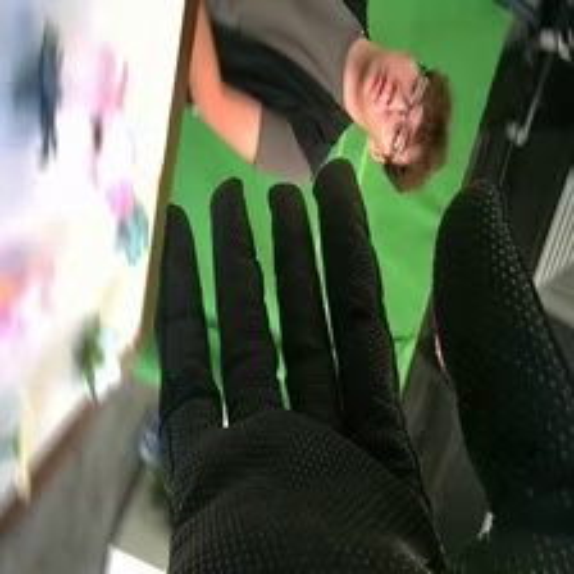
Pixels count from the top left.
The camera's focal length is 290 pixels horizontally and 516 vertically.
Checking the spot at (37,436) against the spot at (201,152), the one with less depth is the spot at (37,436).
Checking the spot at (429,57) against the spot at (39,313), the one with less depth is the spot at (39,313).
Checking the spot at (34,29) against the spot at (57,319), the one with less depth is the spot at (34,29).
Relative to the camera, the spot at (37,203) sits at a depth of 209 millimetres.
